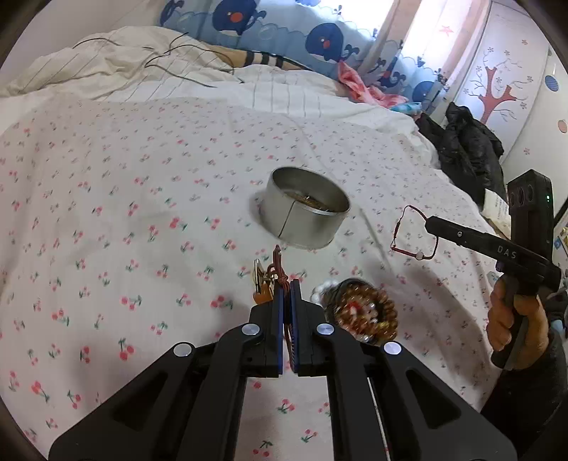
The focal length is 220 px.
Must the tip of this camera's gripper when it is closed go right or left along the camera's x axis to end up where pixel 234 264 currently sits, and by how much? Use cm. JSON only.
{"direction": "left", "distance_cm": 4.3}

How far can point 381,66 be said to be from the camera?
802 mm

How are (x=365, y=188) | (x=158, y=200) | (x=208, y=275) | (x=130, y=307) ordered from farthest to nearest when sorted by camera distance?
(x=365, y=188), (x=158, y=200), (x=208, y=275), (x=130, y=307)

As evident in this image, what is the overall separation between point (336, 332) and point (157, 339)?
13.0cm

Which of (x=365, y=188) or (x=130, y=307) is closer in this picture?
(x=130, y=307)

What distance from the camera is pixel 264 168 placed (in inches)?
13.02

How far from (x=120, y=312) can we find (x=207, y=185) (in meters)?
0.177

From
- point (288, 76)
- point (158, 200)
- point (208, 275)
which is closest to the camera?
point (208, 275)

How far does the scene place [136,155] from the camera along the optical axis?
23.3cm

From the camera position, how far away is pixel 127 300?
0.140 meters

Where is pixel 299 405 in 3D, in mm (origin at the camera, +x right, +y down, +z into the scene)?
(12, 125, 121)

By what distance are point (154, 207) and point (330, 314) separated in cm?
20.4

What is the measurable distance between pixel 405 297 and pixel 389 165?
39.4cm

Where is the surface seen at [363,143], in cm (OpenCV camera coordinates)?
(22.1, -24.1, 53.5)

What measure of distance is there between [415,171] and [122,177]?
27.56 inches

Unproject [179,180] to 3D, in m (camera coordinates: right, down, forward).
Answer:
(-0.123, -0.062, 0.239)

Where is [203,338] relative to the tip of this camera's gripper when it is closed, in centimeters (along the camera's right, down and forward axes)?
(-5.9, 4.5, 1.2)

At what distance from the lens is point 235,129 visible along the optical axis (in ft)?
1.252

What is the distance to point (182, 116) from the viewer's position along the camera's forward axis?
36.2cm

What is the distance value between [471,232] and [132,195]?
357mm

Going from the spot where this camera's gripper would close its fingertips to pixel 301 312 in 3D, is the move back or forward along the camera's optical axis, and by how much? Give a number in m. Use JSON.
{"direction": "back", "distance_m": 0.039}

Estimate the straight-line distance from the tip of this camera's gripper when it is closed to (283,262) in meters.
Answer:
0.083

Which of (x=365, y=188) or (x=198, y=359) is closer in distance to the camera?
(x=198, y=359)

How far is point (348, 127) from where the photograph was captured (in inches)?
23.05

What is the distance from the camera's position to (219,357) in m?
0.062

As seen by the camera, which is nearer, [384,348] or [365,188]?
[384,348]

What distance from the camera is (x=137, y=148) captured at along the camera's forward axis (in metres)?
0.245
